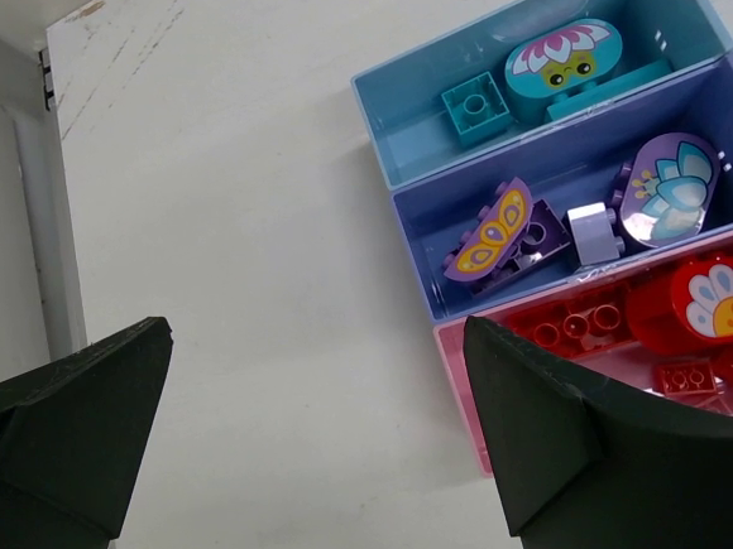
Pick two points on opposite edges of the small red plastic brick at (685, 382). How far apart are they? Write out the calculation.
True size ≈ 1.7 cm
Endpoints: (683, 363), (687, 394)
Apparent size = √((687 - 683)² + (394 - 363)²) = 31 px
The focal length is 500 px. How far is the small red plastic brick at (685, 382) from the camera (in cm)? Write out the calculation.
Depth = focal length × true size / apparent size = 500 × 1.7 / 31 = 27.4 cm
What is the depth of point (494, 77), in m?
0.309
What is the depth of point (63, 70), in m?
0.464
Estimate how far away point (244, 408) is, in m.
0.349
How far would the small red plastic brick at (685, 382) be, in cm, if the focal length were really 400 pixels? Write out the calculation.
Depth = focal length × true size / apparent size = 400 × 1.7 / 31 = 21.9 cm
